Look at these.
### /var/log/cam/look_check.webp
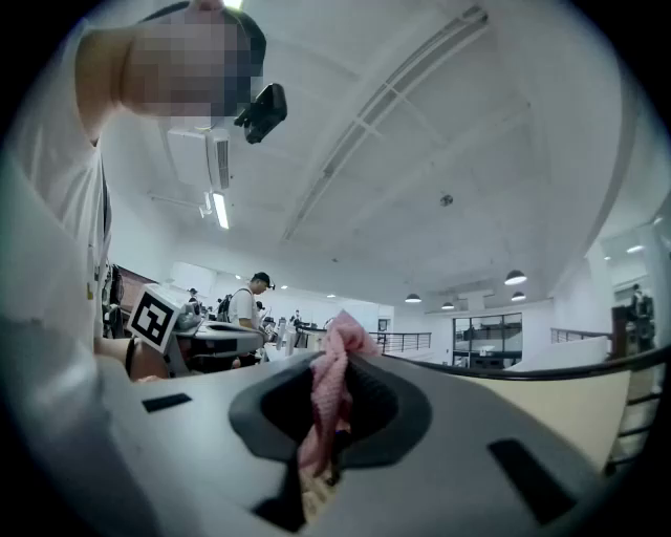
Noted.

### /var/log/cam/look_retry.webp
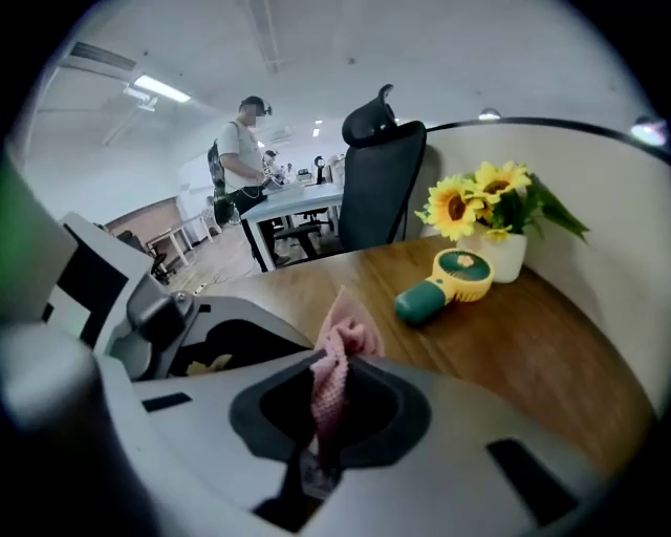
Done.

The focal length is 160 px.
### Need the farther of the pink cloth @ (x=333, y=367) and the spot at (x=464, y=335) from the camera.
spot at (x=464, y=335)

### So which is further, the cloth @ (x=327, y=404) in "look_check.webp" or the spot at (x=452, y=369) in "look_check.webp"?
spot at (x=452, y=369) in "look_check.webp"

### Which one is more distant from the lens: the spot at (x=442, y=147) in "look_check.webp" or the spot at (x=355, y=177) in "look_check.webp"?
spot at (x=355, y=177) in "look_check.webp"

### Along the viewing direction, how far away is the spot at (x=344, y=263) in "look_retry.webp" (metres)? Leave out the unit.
0.28

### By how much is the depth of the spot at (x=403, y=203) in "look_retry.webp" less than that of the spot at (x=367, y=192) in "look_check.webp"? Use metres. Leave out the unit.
2.38

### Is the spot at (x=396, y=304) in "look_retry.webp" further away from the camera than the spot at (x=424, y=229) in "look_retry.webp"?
Nope

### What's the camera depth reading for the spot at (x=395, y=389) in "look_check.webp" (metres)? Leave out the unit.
0.06

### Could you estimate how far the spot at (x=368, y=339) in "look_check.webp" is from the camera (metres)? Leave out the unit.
0.11

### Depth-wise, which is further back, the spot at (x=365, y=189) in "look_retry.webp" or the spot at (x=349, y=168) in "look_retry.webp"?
spot at (x=349, y=168) in "look_retry.webp"

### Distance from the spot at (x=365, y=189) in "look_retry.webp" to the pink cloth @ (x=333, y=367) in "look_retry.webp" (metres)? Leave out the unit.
0.61

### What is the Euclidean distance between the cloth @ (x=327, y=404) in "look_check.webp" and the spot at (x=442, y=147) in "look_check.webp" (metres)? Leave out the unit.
2.91

